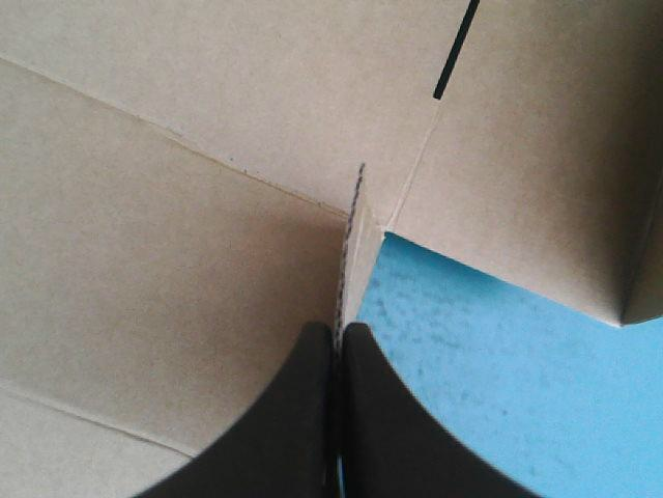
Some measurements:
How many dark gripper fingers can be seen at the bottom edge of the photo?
Two
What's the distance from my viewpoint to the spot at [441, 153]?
9.8 inches
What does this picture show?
A dark two-fingered gripper is at the edge of a folded piece of brown cardboard, with a blue surface below.
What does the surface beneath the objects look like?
A plain blue surface
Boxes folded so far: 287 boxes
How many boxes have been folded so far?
So far, 287 boxes have been folded.
